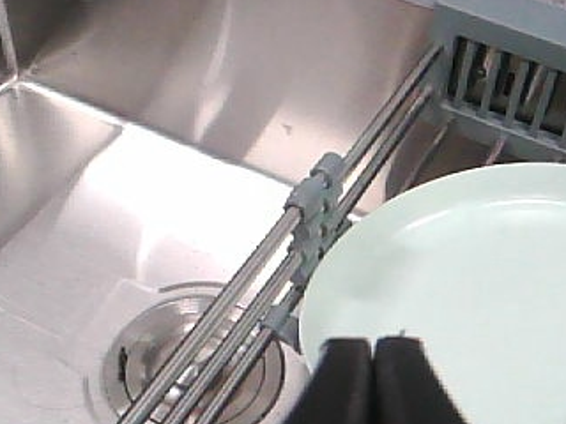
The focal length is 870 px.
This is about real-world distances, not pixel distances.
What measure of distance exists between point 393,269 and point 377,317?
0.031 meters

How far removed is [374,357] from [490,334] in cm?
29.3

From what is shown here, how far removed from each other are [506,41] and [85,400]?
0.327 meters

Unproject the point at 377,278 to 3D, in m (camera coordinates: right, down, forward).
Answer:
(0.047, 0.033, 0.432)

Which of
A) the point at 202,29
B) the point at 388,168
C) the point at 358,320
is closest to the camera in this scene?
the point at 358,320

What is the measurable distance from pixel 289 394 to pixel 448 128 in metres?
0.195

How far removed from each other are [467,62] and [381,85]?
0.072 meters

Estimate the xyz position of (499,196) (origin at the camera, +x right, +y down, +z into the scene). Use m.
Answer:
(0.112, -0.007, 0.447)

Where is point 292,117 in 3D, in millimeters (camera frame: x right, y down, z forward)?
(7, -66, 621)

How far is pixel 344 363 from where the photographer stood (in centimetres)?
10.7

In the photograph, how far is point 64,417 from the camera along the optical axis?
1.779 feet

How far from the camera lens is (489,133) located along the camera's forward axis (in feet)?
1.730

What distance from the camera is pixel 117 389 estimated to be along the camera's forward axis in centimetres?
55.7

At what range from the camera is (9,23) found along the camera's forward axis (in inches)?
27.92

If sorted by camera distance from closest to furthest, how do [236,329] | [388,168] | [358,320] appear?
[236,329], [358,320], [388,168]

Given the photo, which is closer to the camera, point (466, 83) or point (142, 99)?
point (466, 83)

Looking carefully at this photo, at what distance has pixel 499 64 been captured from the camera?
0.499m

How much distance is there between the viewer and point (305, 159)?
0.638 meters

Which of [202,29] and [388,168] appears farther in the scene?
[202,29]

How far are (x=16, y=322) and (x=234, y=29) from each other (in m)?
0.237

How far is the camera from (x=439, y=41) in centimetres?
50.8

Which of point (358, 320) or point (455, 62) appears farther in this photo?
point (455, 62)

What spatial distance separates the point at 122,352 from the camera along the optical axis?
0.574m
